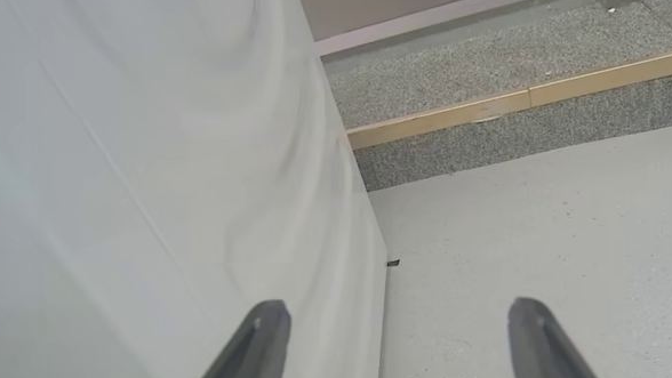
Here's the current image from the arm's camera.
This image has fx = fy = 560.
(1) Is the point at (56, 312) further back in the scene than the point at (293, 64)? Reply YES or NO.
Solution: NO.
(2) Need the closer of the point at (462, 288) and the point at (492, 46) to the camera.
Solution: The point at (462, 288).
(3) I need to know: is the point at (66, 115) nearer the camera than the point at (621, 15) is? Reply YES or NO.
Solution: YES.
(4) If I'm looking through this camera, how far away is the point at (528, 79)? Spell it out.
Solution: Thirty-three inches.
